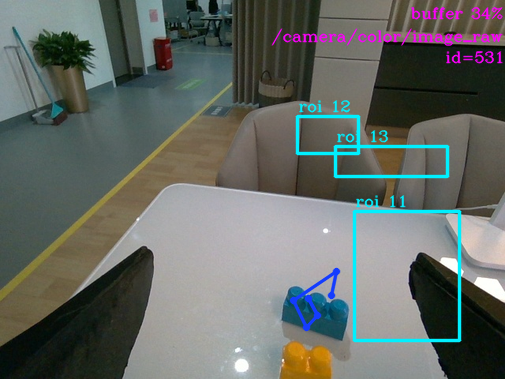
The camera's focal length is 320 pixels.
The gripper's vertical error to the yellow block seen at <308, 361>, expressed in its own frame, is 11.7 inches down.
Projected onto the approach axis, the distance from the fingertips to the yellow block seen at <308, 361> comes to 5.9 inches.
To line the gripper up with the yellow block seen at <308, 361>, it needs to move 2.4 inches right.
